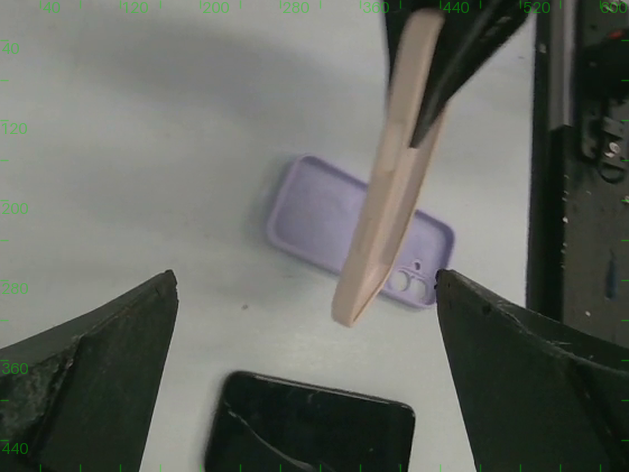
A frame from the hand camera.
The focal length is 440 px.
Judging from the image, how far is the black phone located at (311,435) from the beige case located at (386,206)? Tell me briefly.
They're about 192 millimeters apart.
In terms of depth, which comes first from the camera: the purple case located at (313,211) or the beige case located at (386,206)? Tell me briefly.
That would be the beige case.
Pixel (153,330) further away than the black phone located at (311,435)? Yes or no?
No
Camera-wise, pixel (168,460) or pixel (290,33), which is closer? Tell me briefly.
pixel (168,460)
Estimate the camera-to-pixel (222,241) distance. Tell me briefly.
Pixel (222,241) sits about 311 millimeters away.
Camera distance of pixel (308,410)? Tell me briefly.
About 306 millimeters.
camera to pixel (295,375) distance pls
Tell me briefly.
Maybe 312 millimeters.
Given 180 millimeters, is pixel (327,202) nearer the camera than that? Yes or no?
No
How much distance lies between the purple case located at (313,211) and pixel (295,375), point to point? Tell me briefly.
Just about 120 millimeters.
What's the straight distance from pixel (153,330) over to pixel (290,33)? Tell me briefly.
Roughly 297 millimeters.
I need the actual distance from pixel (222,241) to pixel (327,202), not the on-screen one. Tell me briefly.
Around 86 millimeters, point to point.
